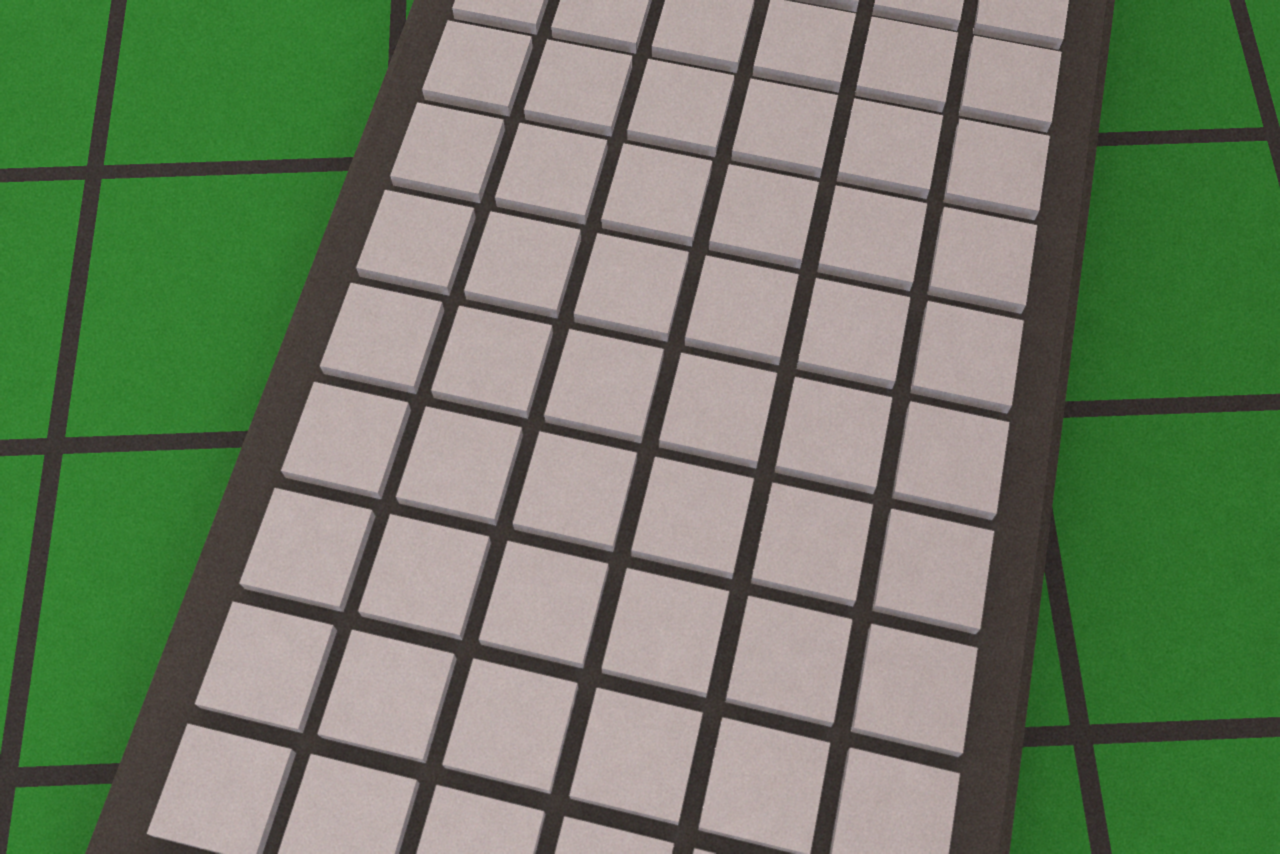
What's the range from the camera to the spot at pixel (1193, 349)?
0.244 m
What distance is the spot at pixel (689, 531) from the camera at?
0.212 m
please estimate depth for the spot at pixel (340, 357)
0.224 m
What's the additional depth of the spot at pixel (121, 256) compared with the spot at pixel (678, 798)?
0.056 m
